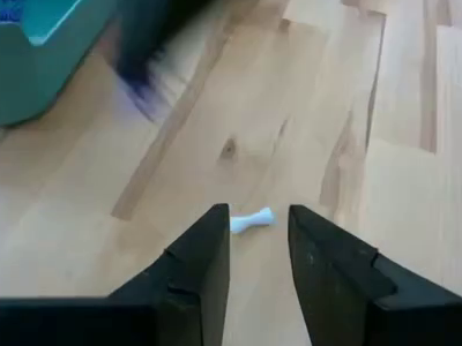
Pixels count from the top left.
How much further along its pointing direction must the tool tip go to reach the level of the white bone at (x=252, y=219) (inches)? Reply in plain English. In the pointing direction, the distance still to close between the jaws and the white bone at (x=252, y=219) is 3.4 in.
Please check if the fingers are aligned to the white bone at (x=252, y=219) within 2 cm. No.
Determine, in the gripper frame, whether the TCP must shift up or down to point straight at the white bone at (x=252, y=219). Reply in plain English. In the end effector's frame, the vertical direction toward the white bone at (x=252, y=219) is down.
